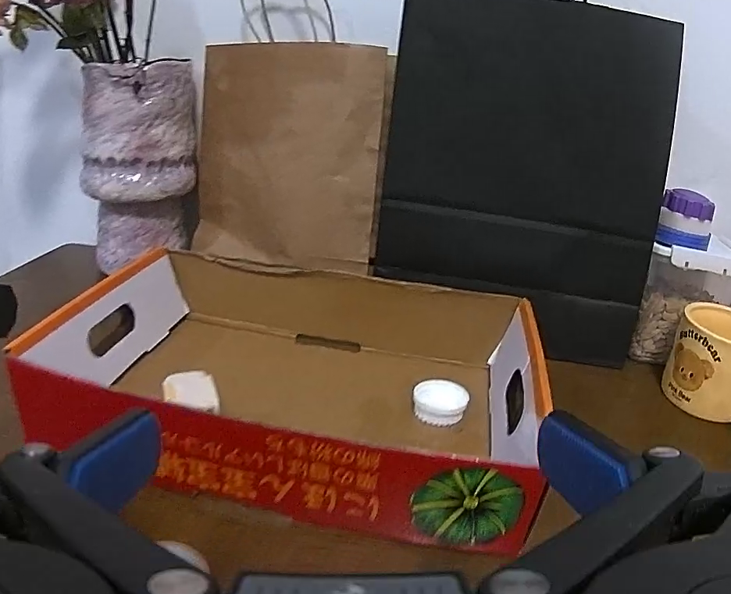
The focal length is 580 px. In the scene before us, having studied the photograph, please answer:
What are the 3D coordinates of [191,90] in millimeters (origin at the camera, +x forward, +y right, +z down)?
(585, -189, -224)

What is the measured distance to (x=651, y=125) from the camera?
0.446m

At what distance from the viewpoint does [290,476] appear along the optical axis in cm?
30.0

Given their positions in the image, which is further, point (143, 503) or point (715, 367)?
point (715, 367)

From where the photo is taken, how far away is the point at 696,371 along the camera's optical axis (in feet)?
1.446

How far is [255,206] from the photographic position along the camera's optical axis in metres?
0.598

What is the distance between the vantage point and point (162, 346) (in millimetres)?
487

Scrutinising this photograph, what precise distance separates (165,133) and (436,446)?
0.411 metres

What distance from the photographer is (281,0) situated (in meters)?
0.579

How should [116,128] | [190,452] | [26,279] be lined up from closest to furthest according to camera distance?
[190,452]
[116,128]
[26,279]

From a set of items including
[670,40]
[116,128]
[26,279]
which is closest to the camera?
[670,40]

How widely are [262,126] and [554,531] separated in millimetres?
465

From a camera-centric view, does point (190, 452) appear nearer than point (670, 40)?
Yes

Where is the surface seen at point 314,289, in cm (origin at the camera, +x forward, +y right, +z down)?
(50.9, -4.5, -0.6)

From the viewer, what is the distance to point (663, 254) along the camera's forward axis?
0.485 meters

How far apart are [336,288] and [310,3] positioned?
322 mm

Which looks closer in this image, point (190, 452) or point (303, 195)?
point (190, 452)

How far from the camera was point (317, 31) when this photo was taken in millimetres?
587

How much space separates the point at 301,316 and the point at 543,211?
23.6cm

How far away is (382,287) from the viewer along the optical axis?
49.6 centimetres

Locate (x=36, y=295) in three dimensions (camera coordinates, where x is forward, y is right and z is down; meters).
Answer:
(0.559, -0.357, 0.001)

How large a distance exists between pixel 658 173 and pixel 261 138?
0.391m

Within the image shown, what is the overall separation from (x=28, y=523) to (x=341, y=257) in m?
0.520
